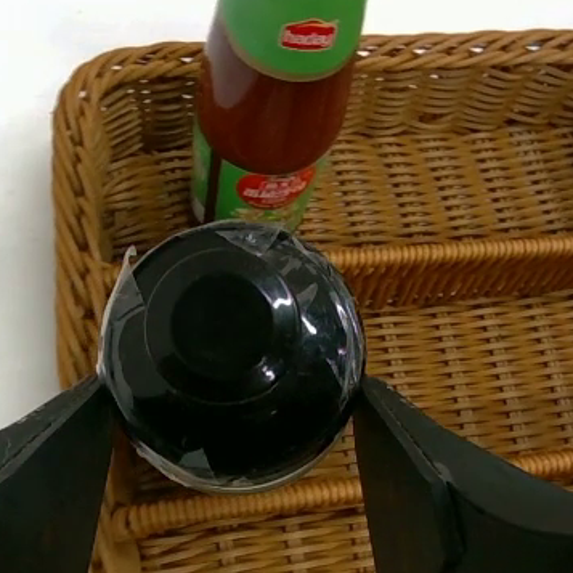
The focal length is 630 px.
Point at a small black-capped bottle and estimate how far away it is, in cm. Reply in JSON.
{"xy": [230, 368], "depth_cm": 11.4}
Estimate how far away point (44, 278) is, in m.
0.290
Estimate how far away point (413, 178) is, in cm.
31.7
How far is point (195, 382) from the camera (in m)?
0.115
